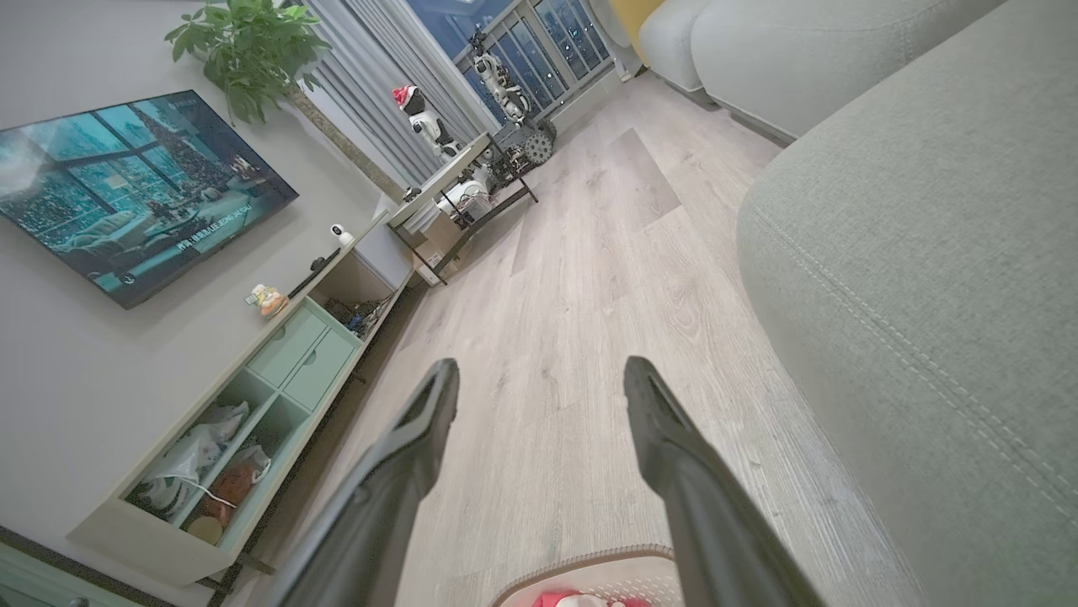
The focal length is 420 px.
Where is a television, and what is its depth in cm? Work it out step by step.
Location: (142, 189)
Edges: (87, 111), (191, 266)
Apparent span = sqrt((191 - 87)**2 + (266 - 111)**2) = 187 px
Actual span ~ 80.7 cm
Depth = focal length * actual span / apparent span = 420 * 80.7 / 187 = 181.3 cm
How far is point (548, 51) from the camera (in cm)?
337.3
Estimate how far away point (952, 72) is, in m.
0.331
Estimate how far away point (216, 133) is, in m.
2.172
